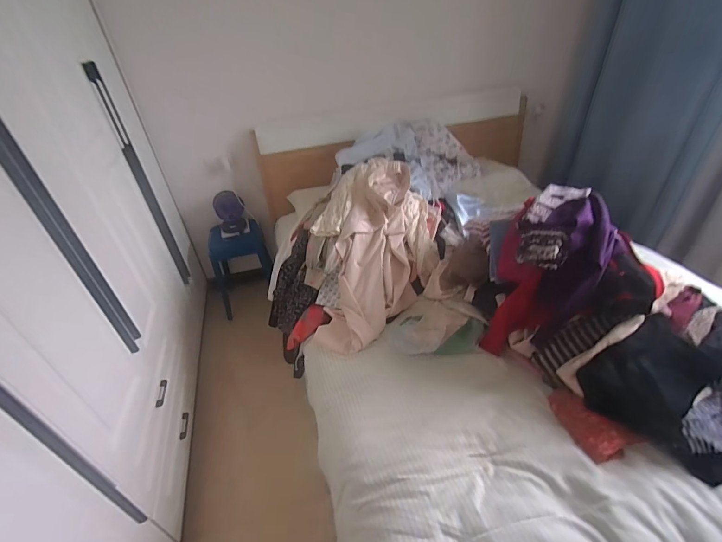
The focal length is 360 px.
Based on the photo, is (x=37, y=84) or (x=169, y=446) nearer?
(x=37, y=84)

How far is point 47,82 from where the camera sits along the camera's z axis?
1.05m

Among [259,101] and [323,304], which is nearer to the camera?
[323,304]

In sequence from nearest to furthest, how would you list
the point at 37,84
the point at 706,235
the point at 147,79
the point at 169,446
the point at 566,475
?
the point at 566,475
the point at 37,84
the point at 169,446
the point at 706,235
the point at 147,79

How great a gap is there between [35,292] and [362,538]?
0.89m

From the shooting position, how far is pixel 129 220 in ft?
4.52

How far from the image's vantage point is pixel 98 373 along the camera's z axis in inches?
36.37

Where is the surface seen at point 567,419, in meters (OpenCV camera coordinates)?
(0.553, 0.396, 0.954)

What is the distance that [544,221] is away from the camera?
1.02 m

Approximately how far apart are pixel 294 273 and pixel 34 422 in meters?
0.89

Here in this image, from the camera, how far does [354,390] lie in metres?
1.08

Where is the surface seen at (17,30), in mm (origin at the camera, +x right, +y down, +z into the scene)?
(-918, -642, 951)

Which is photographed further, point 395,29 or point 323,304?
point 395,29

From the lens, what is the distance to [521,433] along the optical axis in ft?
2.98

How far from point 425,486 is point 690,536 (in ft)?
1.76

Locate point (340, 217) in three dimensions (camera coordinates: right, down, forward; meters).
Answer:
(-0.081, -0.213, 1.418)

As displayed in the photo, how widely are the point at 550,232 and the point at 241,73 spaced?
1932mm

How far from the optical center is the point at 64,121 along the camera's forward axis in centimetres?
110.5

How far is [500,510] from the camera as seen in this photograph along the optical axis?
779 millimetres

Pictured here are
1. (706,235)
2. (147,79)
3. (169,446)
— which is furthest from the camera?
(147,79)

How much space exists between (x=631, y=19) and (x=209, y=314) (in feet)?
8.84

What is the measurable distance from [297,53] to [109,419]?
212.9cm

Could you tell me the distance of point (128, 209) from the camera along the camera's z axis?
4.539 ft
